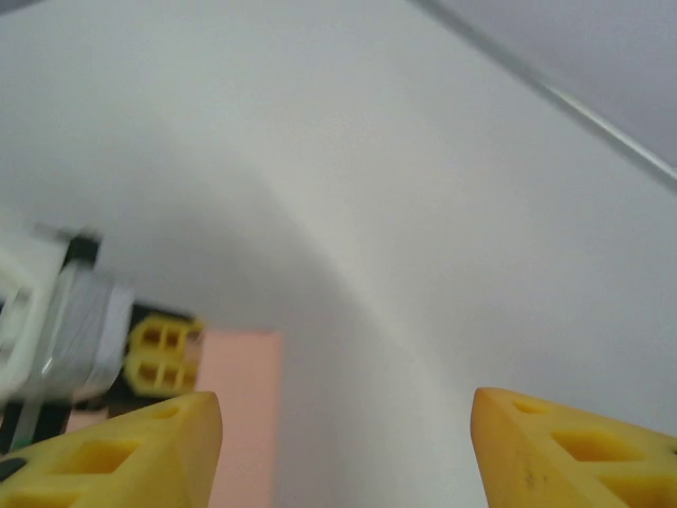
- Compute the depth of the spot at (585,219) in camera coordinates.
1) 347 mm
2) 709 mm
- 1
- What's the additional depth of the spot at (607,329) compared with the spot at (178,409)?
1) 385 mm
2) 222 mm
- 2
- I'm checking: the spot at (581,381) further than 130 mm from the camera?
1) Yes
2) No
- 1
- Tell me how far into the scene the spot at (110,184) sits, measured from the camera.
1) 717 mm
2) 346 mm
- 2
